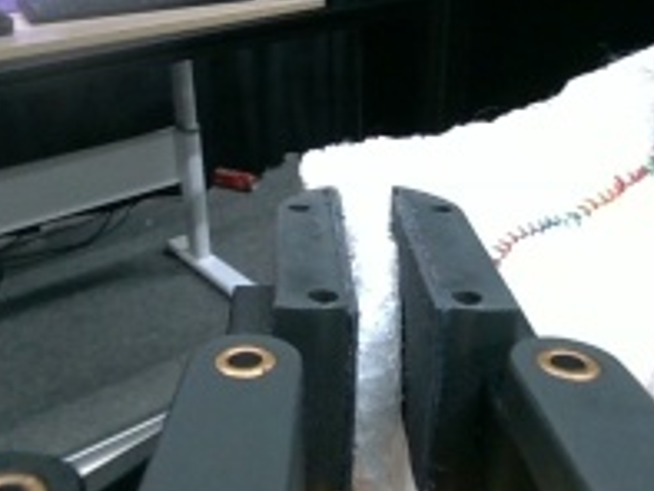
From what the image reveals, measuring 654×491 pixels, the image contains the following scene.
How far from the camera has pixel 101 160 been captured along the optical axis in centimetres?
171.2

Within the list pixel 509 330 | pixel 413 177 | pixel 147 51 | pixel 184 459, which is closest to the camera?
pixel 184 459

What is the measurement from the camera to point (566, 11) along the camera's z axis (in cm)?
135.6

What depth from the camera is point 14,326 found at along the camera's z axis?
1.70 metres

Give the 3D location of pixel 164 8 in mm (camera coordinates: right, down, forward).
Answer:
(-302, -440, 1303)

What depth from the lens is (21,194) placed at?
1613 millimetres

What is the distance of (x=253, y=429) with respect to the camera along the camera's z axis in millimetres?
61

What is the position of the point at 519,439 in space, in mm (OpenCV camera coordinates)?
(18, 18, 70)

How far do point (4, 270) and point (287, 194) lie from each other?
35.43 inches

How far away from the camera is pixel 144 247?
205.1 cm

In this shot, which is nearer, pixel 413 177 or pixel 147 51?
pixel 413 177

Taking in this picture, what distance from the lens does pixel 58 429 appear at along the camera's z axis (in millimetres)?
1402

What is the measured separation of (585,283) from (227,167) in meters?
2.34

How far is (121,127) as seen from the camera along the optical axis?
1.99 meters

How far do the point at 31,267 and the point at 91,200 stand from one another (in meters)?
0.36

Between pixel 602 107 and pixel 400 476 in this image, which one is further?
pixel 602 107

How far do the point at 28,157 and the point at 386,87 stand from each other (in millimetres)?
975

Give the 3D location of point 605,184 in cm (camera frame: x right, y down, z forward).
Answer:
(5.7, -1.3, 15.0)

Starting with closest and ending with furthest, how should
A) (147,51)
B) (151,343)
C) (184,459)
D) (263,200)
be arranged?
(184,459), (147,51), (151,343), (263,200)

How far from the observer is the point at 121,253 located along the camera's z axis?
79.22 inches

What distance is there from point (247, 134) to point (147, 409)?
3.957ft

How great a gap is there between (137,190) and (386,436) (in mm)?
1791

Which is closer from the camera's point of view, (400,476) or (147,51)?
(400,476)
